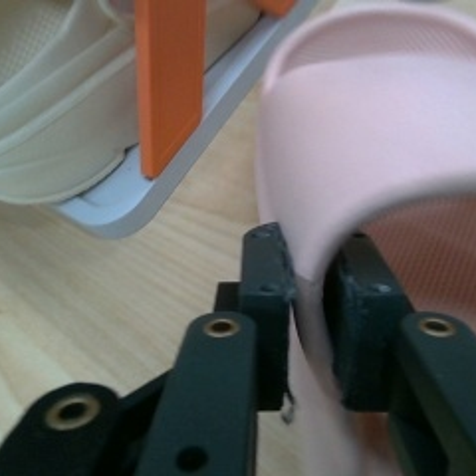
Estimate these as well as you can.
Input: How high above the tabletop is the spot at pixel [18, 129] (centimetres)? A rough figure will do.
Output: 5
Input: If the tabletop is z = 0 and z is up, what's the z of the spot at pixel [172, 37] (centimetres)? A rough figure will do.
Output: 5
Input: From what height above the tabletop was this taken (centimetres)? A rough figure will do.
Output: 15
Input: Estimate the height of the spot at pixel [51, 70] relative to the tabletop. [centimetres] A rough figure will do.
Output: 6
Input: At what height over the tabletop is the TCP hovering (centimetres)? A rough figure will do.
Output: 5
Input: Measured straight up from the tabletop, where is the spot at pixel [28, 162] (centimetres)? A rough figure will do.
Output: 4
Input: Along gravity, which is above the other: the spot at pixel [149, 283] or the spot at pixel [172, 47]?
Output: spot at pixel [172, 47]
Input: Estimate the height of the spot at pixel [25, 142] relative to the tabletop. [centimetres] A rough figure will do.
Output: 5
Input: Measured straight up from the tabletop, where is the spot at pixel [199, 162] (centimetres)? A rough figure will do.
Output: 0
